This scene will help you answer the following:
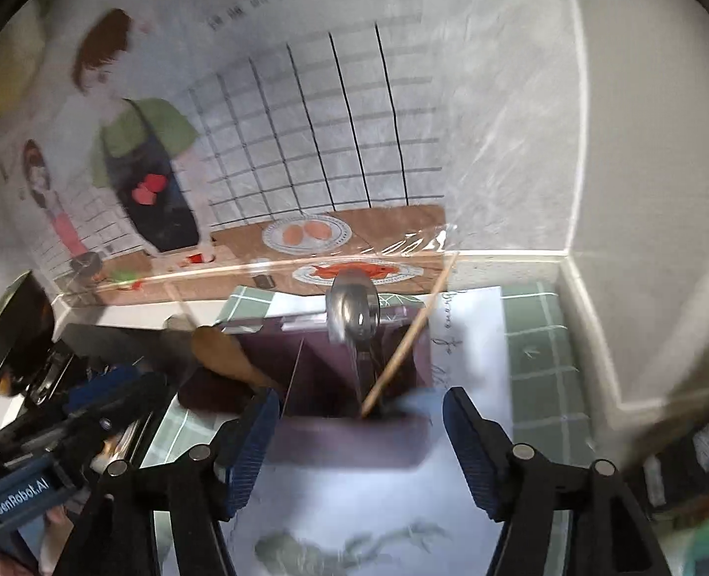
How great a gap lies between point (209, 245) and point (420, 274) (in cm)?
29.9

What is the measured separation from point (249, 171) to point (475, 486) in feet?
1.145

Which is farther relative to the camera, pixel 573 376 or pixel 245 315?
pixel 245 315

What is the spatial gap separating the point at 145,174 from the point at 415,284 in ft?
1.324

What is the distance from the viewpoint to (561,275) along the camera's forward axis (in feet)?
0.940

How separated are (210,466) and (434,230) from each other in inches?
12.02

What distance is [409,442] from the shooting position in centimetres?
17.6

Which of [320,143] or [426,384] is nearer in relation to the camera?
[426,384]

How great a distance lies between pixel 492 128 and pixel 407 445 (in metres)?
0.274

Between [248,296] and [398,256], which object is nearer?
[398,256]

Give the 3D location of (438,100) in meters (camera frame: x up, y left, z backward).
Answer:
(0.170, -0.074, -0.228)

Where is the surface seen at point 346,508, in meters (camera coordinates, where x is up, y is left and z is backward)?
(-0.182, 0.008, -0.204)

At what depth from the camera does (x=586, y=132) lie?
198mm

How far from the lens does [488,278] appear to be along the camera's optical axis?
0.330m

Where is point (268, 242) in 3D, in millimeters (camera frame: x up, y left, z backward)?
(60, 112, -384)

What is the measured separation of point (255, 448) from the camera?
0.084 meters

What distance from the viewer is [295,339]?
0.766ft

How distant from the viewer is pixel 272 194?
0.333m

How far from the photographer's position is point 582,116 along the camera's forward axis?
0.191 meters

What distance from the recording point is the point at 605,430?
6.24 inches

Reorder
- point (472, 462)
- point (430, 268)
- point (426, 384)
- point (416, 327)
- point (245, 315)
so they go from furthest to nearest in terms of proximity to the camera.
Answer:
point (245, 315)
point (430, 268)
point (416, 327)
point (426, 384)
point (472, 462)

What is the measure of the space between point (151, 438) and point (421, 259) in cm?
40.0

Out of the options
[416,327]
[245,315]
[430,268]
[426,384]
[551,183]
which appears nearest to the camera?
[426,384]
